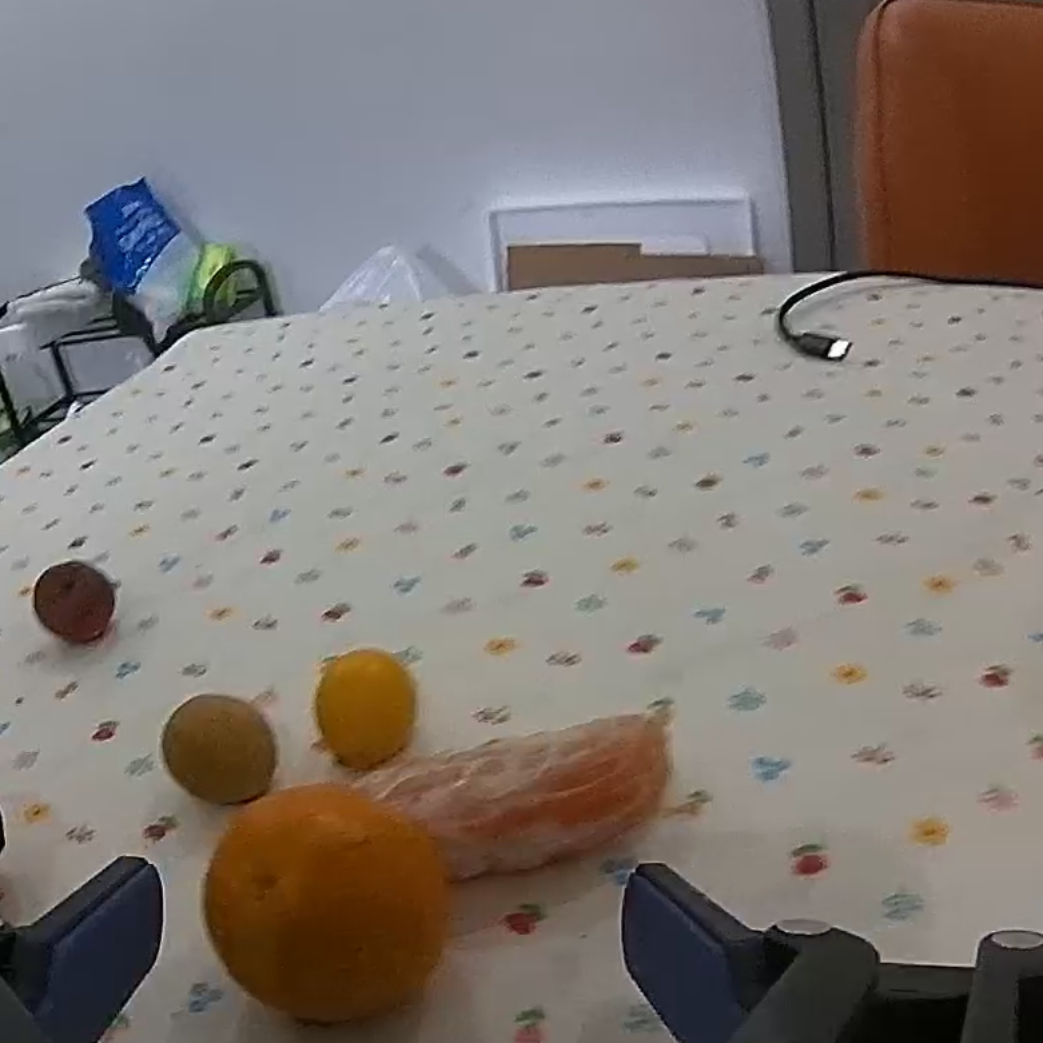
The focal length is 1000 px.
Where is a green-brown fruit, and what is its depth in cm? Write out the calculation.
Position in the image: (218, 748)
Edges: (159, 750), (278, 750)
Span in pixels = 278 − 159 = 119 px
Physical span ≈ 2.7 cm
Depth = focal length × physical span / span in pixels = 1000 × 2.7 / 119 = 22.7 cm
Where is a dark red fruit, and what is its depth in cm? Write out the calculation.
Position in the image: (75, 601)
Edges: (71, 644), (76, 561)
Span in pixels = √((76 − 71)² + (644 − 561)²) = 83 px
Physical span ≈ 2.5 cm
Depth = focal length × physical span / span in pixels = 1000 × 2.5 / 83 = 30.1 cm
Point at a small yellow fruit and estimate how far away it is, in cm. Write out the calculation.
Position in the image: (365, 705)
Edges: (313, 711), (418, 711)
Span in pixels = 418 − 313 = 105 px
Physical span ≈ 2.4 cm
Depth = focal length × physical span / span in pixels = 1000 × 2.4 / 105 = 22.9 cm
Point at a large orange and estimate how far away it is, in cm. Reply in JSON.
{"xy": [329, 906], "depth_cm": 15.3}
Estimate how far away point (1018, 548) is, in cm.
24.1
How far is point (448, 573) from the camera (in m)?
0.292
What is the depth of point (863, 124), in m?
0.477
